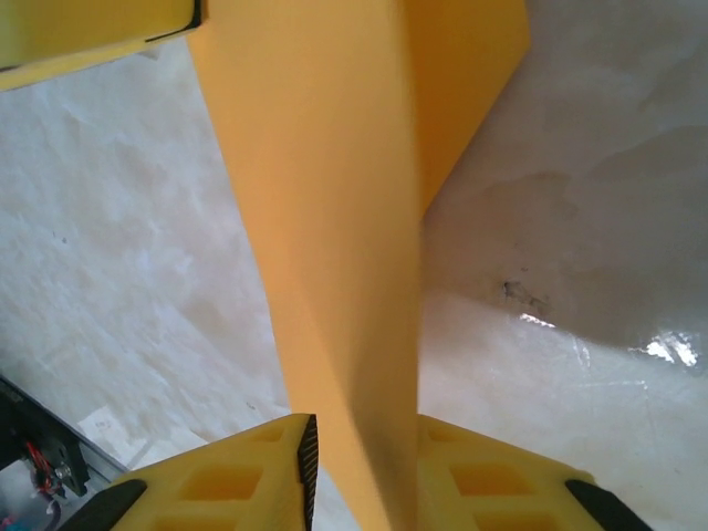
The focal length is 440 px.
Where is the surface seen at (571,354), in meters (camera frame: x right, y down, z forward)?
(0.055, 0.021, 0.109)

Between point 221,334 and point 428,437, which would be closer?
point 428,437

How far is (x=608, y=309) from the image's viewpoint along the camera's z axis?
100mm

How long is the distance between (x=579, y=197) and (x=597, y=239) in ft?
0.034

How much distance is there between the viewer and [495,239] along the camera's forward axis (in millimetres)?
108

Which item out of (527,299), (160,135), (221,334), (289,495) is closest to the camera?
(289,495)

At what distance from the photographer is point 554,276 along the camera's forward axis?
10.4 centimetres

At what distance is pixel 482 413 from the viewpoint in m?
0.129

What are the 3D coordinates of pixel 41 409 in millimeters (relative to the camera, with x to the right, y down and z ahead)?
(-269, 120, 370)

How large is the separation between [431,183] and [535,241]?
2.9cm

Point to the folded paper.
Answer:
(332, 221)

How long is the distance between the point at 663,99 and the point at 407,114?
50 mm

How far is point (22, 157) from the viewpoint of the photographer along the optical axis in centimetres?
22.2

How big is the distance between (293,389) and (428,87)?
0.123 metres

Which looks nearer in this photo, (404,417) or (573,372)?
(404,417)

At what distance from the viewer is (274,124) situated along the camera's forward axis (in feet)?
0.406

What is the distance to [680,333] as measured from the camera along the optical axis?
3.70 inches

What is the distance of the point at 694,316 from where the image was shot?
0.300 ft
